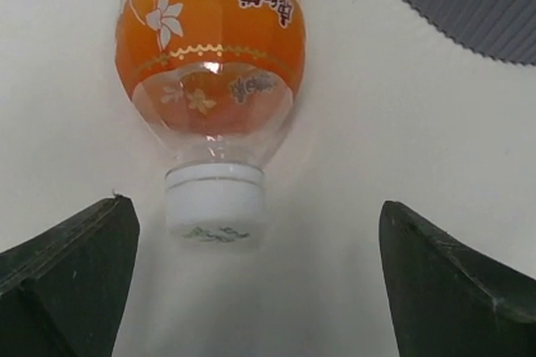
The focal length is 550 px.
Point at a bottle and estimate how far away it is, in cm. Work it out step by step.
Position in the image: (211, 36)
Edges: (117, 40), (304, 40)
Apparent size = 304 - 117 = 187 px
True size ≈ 5.9 cm
Depth = focal length · true size / apparent size = 550 · 5.9 / 187 = 17.4 cm
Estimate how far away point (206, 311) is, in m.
0.189
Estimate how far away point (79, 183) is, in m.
0.202
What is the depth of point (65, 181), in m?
0.202
